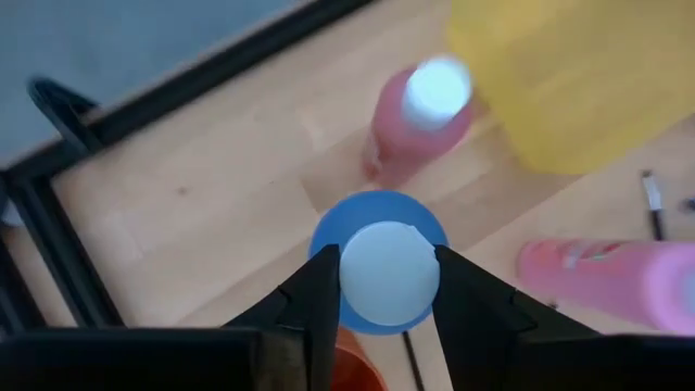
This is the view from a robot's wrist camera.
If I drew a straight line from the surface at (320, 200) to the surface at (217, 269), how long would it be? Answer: Just about 108 mm.
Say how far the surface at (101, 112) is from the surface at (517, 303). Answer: They're about 355 mm apart.
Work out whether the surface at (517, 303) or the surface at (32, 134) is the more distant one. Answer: The surface at (32, 134) is deeper.
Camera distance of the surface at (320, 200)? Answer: The depth is 312 mm.
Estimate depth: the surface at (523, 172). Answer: Somewhere near 319 mm.
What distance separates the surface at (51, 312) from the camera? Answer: Somewhere near 289 mm.
